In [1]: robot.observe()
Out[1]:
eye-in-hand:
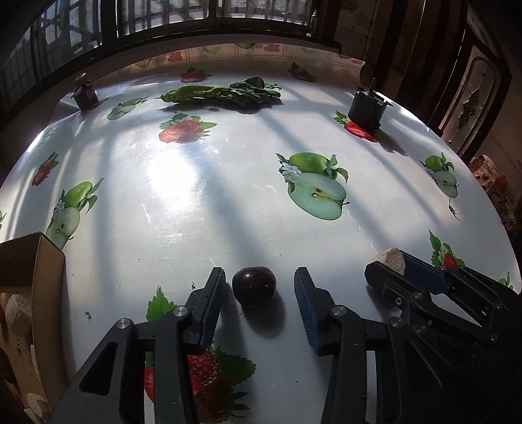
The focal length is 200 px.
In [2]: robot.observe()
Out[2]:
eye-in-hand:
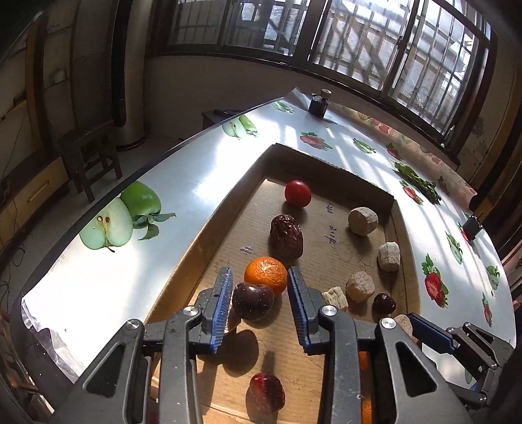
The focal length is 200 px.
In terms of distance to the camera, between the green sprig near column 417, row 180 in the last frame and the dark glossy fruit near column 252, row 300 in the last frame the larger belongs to the green sprig.
